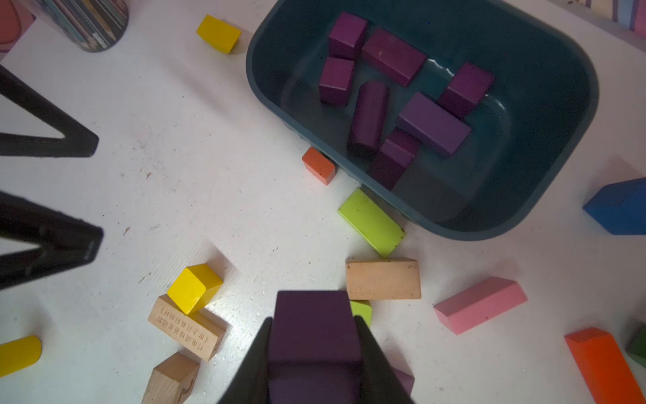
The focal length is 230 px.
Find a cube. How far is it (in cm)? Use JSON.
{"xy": [196, 285], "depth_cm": 20.7}
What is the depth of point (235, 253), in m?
0.236
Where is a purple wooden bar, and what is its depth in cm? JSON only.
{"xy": [346, 39], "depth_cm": 21.8}
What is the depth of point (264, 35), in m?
0.198
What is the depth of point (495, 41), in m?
0.183
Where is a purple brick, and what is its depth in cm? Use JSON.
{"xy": [389, 54], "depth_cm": 22.6}
